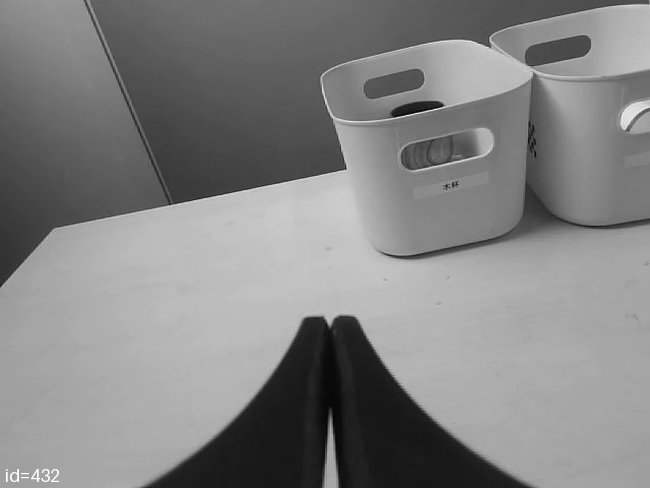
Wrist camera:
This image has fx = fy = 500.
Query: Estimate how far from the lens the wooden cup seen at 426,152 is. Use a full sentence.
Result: The wooden cup seen at 426,152 is at a depth of 0.569 metres.
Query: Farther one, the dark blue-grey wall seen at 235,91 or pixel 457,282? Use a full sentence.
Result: Looking at the dark blue-grey wall seen at 235,91 and pixel 457,282, the one further back is the dark blue-grey wall seen at 235,91.
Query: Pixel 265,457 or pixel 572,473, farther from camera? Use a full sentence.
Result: Between pixel 572,473 and pixel 265,457, the one that lies farther from the camera is pixel 572,473.
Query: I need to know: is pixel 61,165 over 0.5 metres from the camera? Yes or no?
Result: Yes
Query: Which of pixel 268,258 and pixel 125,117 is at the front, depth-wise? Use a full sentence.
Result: Of pixel 268,258 and pixel 125,117, the camera is closer to pixel 268,258.
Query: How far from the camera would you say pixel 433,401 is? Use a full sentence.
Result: Relative to the camera, pixel 433,401 sits at a depth of 0.349 metres.
